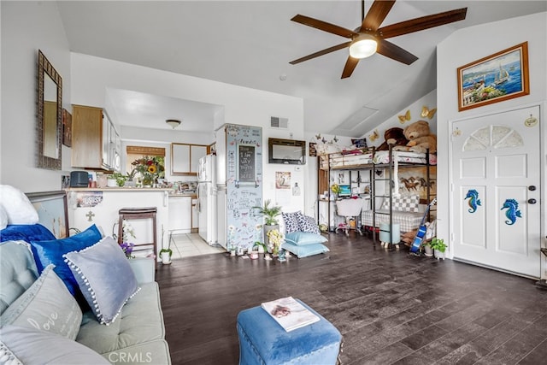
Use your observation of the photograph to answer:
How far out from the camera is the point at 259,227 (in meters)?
4.47

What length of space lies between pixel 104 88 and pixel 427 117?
5852 millimetres

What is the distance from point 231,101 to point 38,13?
2.52 meters

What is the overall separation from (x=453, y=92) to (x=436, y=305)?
3.19m

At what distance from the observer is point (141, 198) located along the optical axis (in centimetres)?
362

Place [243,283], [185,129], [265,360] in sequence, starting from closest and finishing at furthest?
[265,360]
[243,283]
[185,129]

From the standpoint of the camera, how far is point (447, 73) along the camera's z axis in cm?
390

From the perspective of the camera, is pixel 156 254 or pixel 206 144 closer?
pixel 156 254

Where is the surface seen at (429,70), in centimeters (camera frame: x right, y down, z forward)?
(283, -203, 451)

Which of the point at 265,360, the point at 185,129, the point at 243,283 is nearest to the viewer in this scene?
the point at 265,360

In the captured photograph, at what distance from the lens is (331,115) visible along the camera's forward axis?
18.5ft

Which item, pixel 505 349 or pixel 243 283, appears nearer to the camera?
pixel 505 349

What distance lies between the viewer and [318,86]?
15.2 ft

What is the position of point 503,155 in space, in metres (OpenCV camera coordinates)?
(3.05, -0.36, 3.30)

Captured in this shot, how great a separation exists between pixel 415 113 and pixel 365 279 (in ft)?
13.9

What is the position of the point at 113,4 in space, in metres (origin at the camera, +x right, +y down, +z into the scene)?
(-1.76, -1.95, 2.73)

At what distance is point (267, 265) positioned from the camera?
3643mm

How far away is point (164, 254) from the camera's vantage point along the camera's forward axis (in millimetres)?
3688

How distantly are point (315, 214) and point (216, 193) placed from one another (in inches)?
108

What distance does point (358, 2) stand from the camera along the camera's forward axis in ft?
9.96

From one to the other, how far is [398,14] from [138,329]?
4279 mm

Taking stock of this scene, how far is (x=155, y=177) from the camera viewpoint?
4.82 metres

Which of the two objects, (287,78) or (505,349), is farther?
(287,78)
